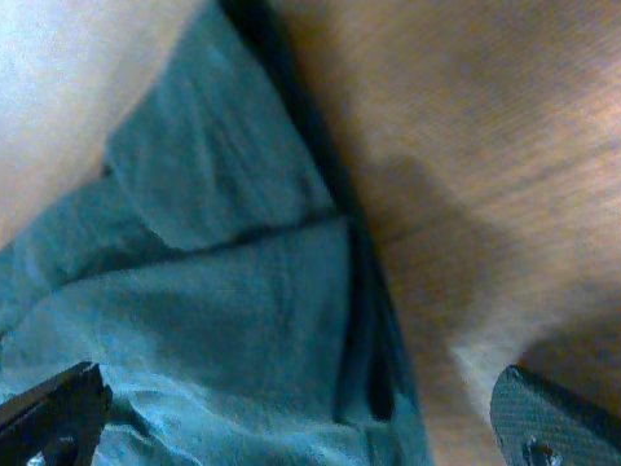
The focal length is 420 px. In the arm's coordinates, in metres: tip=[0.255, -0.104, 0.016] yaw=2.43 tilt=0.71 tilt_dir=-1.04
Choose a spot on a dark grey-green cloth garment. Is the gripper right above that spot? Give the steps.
Dark grey-green cloth garment: at (174, 278)
Going straight down, the gripper lands at: (347, 354)
Offset right in the image ≈ -0.067 m
Offset up in the image ≈ 0.008 m
Image right, in the arm's axes = (cos(yaw), sin(yaw)) = (cos(2.43), sin(2.43)) = (-0.757, 0.653)
Image up, in the arm's axes = (-sin(yaw), cos(yaw)) = (-0.653, -0.757)
Move = offset right × image right + offset up × image up = -0.067 × (-0.757, 0.653) + 0.008 × (-0.653, -0.757) = (0.045, -0.050) m
Goal = tip + move = (0.255, -0.104) + (0.045, -0.050) = (0.300, -0.154) m
Distance to move = √(0.045² + (-0.050)²) = 0.067 m
Lined up (within 0.02 m)? 0.067 ≥ 0.02, so no
